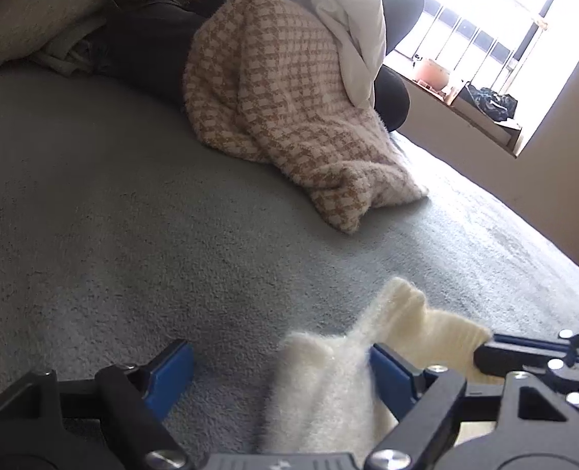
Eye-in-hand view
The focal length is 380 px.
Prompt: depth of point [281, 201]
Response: 290 mm.

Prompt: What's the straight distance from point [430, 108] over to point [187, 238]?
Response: 1599 mm.

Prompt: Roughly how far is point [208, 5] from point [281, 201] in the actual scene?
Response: 279 mm.

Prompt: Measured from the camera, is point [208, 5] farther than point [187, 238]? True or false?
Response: True.

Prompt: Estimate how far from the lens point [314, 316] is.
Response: 204 mm.

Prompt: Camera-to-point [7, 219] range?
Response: 151 mm.

